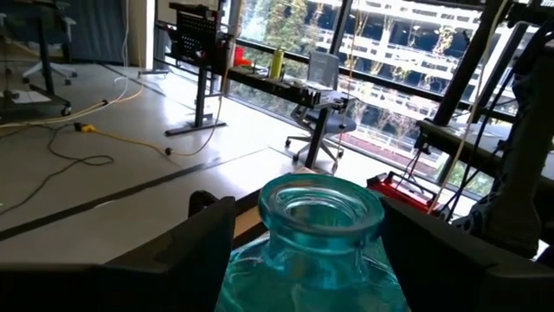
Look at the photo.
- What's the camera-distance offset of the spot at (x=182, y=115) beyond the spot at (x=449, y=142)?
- 2.22 meters
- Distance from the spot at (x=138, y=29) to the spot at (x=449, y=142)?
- 4.38 meters
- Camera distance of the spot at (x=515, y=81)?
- 0.44 meters
